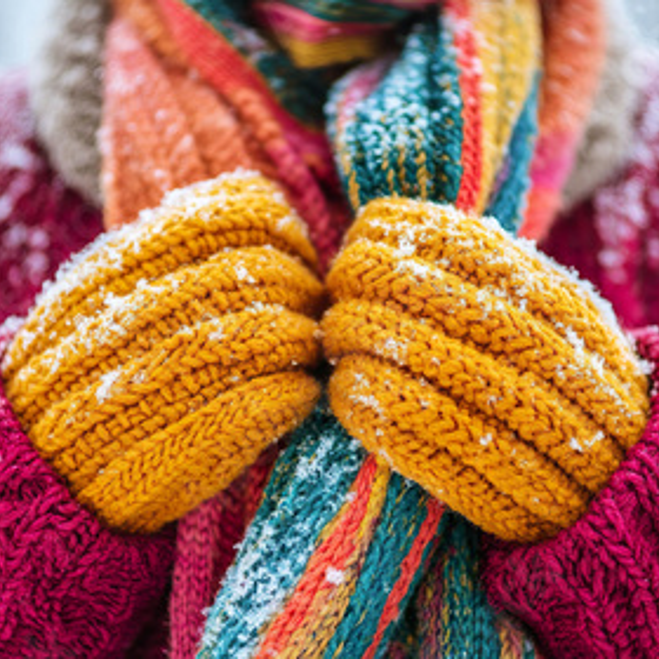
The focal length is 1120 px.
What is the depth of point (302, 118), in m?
0.507
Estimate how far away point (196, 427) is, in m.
0.399
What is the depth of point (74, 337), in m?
0.412
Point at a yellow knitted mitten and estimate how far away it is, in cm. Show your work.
Pixel: (172, 354)
Edges: (74, 490), (285, 203)
Size in pixels = √((285 − 74)² + (490 − 203)²) = 356 px
Actual size ≈ 13.0 cm
Depth = focal length × actual size / size in pixels = 1120 × 13.0 / 356 = 40.9 cm
